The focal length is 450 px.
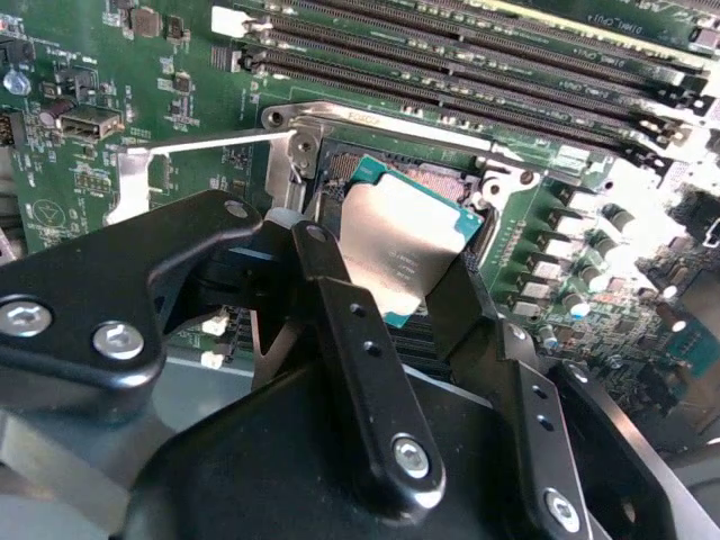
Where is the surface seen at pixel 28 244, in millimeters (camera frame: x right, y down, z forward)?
(-140, -10, 186)

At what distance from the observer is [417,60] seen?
140mm

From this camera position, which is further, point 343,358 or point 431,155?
point 431,155

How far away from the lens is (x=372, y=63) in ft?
0.471

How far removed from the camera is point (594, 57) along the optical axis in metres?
0.141

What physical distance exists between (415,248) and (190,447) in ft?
0.345

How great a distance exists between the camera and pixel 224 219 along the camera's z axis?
0.327 ft

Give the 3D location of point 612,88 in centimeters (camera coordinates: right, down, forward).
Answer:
(8.3, -5.9, 14.5)

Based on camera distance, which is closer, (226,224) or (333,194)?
(226,224)

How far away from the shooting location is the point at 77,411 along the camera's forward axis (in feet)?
0.190

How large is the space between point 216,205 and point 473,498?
7.9 cm

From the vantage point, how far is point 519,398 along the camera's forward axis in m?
0.089

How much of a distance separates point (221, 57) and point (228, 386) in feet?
0.465

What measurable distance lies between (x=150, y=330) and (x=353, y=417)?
0.108 ft

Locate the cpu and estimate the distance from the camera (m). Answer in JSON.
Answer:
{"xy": [404, 241], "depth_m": 0.147}

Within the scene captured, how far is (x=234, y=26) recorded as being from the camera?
0.124 m

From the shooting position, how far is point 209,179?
16.9 centimetres

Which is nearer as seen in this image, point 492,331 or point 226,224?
point 226,224
